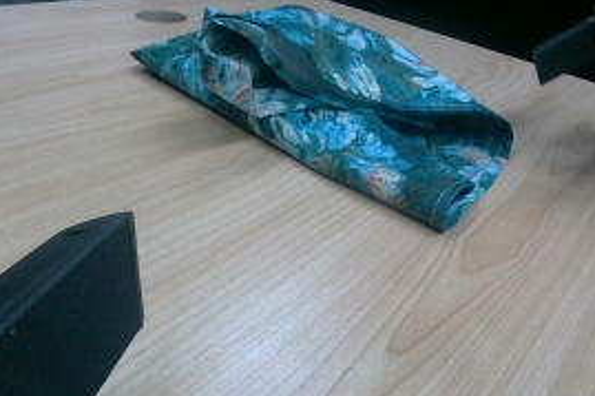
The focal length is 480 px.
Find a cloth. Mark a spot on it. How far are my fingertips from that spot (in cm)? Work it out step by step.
Where the fingertips would meet: at (363, 222), depth ≈ 11.4 cm
Cloth: at (341, 100), depth ≈ 28.0 cm
Forward = object depth - fingertip depth = 28.0 - 11.4 = 16.6 cm
Right of the fingertips ≈ 0.1 cm
Down from the fingertips ≈ -6.0 cm
Straight-line distance = √(forward² + right² + down²) = √(16.6² + 0.1² + (-6.0)²) = 17.7 cm
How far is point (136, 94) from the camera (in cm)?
31.3
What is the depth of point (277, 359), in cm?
15.5
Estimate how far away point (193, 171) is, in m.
0.244
